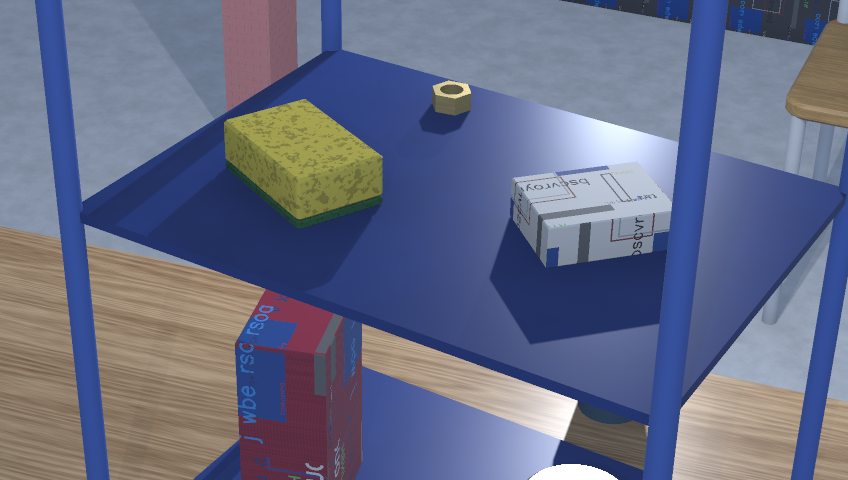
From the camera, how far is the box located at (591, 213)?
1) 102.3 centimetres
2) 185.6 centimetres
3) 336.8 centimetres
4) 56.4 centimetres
1
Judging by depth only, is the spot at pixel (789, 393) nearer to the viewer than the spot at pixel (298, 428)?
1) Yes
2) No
2
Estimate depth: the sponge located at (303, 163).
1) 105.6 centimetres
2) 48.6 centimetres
1
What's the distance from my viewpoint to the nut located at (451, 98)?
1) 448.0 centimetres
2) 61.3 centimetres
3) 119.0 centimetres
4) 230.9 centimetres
3
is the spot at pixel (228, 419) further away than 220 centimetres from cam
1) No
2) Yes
1
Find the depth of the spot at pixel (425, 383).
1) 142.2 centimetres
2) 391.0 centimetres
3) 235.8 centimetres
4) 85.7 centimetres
1
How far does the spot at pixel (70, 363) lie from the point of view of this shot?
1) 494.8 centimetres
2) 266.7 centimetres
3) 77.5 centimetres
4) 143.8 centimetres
4
